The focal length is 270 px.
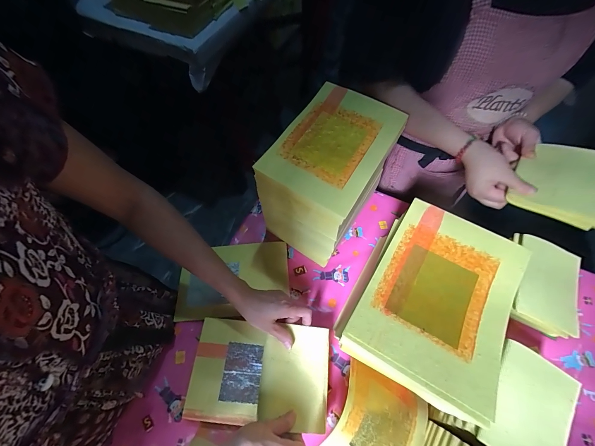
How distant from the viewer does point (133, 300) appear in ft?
1.419

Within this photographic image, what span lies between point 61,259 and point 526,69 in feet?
2.211

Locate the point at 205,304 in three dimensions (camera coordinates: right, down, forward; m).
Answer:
(-0.186, 0.166, 0.552)

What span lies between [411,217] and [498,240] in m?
0.113

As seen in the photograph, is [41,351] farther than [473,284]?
No

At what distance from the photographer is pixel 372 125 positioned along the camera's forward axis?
44.6cm

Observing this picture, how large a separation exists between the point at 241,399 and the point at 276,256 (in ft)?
0.878

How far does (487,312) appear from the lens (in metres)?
0.339

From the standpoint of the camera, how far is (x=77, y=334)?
25.2 centimetres

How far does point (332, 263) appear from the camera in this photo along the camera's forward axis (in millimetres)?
595

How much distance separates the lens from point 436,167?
631 mm

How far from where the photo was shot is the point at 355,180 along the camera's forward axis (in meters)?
0.398

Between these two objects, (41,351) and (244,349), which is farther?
(244,349)

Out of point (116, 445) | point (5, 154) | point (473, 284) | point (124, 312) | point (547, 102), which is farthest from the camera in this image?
point (547, 102)

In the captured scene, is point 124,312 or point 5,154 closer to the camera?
point 5,154

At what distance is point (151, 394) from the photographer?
48.3 centimetres

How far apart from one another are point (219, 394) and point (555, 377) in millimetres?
524

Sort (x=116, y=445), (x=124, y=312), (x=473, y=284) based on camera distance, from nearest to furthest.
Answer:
(x=473, y=284) → (x=124, y=312) → (x=116, y=445)

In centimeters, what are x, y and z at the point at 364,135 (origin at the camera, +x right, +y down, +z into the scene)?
(10.8, -14.0, 43.7)

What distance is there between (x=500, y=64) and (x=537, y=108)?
0.181 meters

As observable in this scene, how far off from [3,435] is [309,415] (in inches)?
13.95

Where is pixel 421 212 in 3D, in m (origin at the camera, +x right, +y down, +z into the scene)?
(0.178, -0.016, 0.391)

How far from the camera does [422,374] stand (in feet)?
0.960
